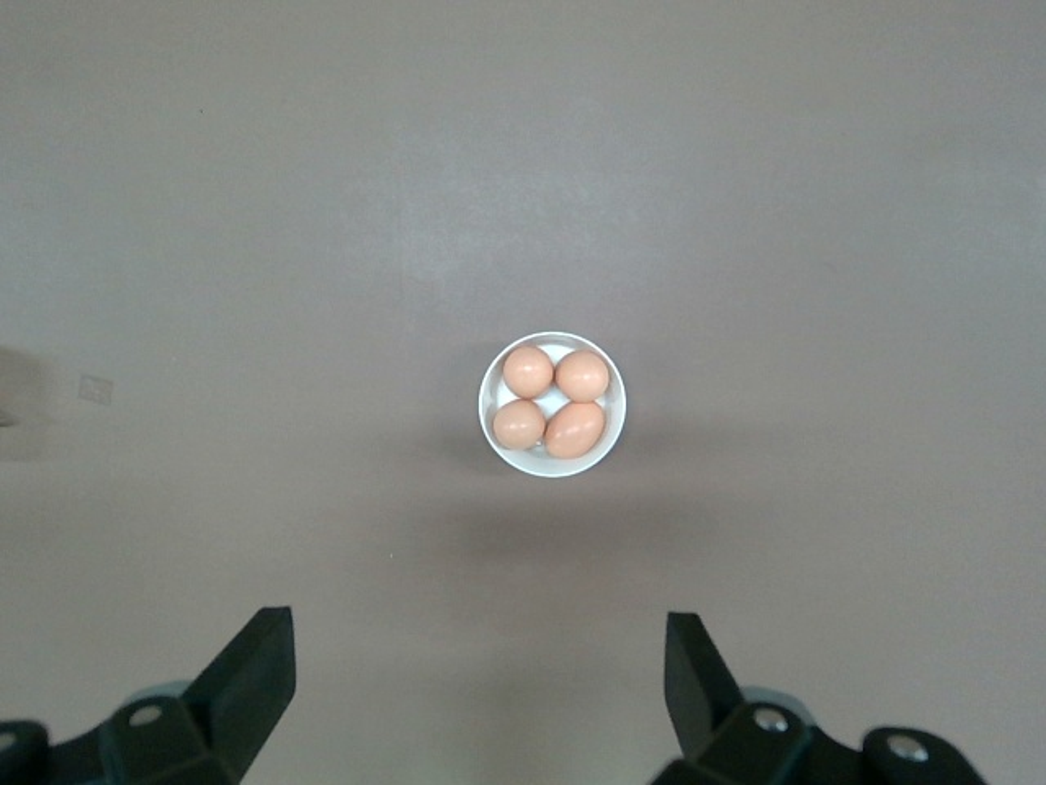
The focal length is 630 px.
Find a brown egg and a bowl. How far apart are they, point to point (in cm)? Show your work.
Brown egg: at (582, 376), depth ≈ 50.2 cm
Bowl: at (535, 462), depth ≈ 53.0 cm
Difference across the image ≈ 7.9 cm
Depth difference = 53.0 - 50.2 = 2.8 cm
Total distance = √(difference across the image² + depth difference²) = √(7.9² + 2.8²) = 8.4 cm
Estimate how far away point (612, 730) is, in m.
0.600
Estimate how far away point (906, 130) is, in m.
0.528
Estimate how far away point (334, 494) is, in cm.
57.4
